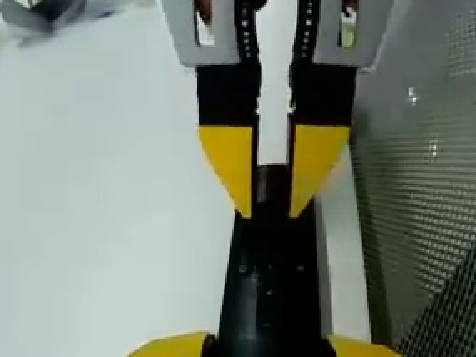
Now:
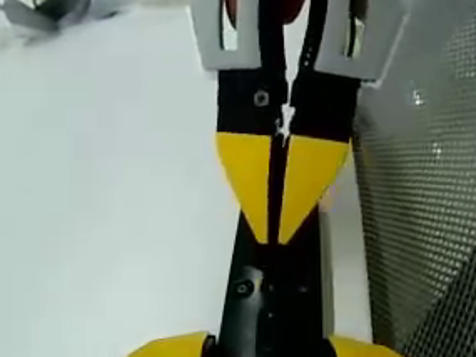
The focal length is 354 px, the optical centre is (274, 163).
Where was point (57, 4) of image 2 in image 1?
[52, 3]
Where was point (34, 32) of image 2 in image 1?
[29, 32]
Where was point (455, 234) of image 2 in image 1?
[451, 229]
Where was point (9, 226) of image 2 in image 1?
[6, 224]
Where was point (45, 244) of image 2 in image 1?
[43, 242]
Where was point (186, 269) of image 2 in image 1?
[184, 266]
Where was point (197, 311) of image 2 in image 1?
[197, 307]
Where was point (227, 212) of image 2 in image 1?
[225, 210]
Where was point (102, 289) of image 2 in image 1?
[101, 287]
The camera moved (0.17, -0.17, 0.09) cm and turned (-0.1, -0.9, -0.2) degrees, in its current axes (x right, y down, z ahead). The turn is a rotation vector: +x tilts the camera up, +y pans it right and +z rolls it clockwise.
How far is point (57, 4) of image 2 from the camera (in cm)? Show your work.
Match in image 1: (52, 3)
Lens distortion: too large to triangulate
Depth ≈ 50.1 cm
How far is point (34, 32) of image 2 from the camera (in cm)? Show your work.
Match in image 1: (29, 32)
Lens distortion: too large to triangulate
Depth ≈ 45.1 cm
